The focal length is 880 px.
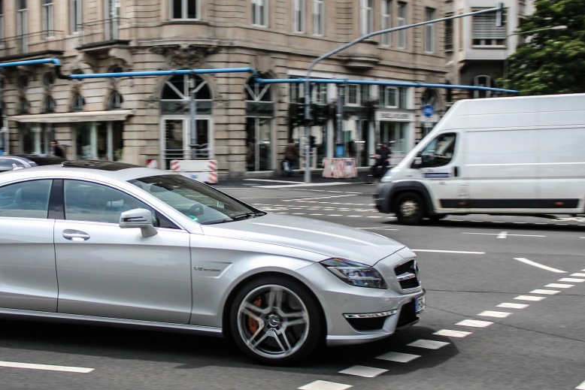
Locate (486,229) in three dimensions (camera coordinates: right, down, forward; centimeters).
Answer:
(367, 66, 1691)

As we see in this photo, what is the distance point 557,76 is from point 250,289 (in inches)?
1612

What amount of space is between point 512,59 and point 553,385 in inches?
1747

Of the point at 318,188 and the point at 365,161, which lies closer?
the point at 318,188

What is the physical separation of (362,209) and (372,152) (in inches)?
919

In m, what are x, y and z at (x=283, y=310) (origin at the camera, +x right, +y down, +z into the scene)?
(-0.07, 0.80, 6.06)

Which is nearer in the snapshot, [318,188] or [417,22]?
[318,188]

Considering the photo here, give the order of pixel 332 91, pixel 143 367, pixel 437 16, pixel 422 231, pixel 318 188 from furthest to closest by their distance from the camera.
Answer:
1. pixel 437 16
2. pixel 332 91
3. pixel 318 188
4. pixel 422 231
5. pixel 143 367

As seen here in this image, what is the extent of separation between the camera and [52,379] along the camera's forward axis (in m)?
5.74

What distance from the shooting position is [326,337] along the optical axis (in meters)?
6.00

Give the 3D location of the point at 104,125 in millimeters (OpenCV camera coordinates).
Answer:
(-8344, -3066, 38861)

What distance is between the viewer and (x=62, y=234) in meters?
6.58

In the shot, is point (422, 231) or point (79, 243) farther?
point (422, 231)

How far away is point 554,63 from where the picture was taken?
4444 cm

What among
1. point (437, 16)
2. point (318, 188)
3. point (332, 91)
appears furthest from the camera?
point (437, 16)

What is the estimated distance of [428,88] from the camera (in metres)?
51.0

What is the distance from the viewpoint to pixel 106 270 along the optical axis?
642 centimetres

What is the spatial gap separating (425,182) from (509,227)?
72.1 inches

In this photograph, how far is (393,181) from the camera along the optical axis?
1801cm

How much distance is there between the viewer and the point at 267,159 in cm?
3989

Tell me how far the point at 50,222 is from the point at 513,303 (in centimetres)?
465

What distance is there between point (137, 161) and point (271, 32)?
27.4 feet

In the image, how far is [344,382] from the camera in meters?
5.71
